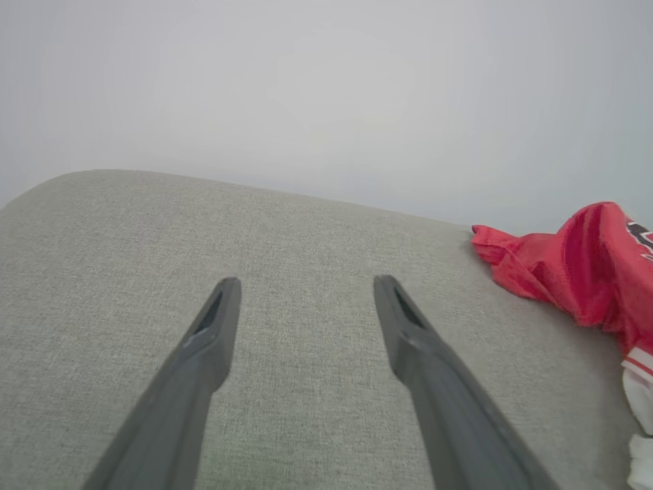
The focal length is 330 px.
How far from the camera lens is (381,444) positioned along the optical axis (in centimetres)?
18.8

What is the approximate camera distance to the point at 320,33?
0.414 metres

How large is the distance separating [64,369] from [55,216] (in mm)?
180

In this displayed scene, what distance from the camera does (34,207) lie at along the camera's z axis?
1.000ft

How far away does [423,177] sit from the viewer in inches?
21.67

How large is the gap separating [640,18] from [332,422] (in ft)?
1.996

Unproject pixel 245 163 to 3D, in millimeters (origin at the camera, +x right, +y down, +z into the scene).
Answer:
(-130, -132, 529)

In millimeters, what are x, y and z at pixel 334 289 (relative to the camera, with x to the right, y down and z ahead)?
(6, 36, 273)

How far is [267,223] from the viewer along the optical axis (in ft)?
1.108

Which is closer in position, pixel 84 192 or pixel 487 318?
pixel 487 318

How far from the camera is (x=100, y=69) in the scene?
1.424ft

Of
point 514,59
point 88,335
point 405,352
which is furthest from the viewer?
point 514,59

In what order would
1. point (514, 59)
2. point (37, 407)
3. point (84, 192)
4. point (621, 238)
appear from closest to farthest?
point (37, 407), point (621, 238), point (84, 192), point (514, 59)

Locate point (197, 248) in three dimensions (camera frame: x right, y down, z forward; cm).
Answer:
(-11.4, 0.3, 29.0)

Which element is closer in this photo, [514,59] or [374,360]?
[374,360]

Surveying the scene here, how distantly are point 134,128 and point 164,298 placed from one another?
0.376 m

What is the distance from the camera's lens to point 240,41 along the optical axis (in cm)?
42.0

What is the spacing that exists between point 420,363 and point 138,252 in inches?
10.62

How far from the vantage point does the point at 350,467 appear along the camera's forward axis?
0.176 m

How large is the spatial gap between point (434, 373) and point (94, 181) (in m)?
0.421

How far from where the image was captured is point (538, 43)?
0.430 m

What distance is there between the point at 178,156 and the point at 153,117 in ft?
0.222

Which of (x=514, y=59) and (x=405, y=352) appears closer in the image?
(x=405, y=352)
